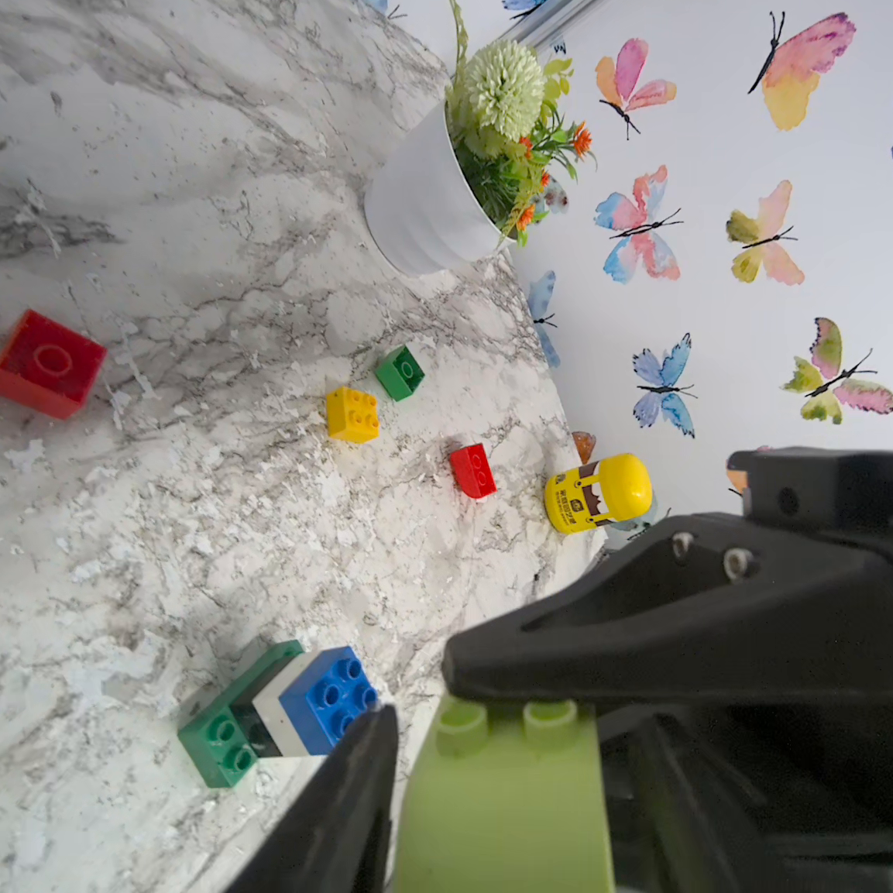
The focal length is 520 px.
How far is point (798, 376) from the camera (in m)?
0.704
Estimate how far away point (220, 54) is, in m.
0.389
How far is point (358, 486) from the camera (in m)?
0.389
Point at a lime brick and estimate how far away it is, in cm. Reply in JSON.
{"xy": [508, 801], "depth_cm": 7.3}
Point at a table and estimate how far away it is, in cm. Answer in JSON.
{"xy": [2, 608], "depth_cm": 20.8}
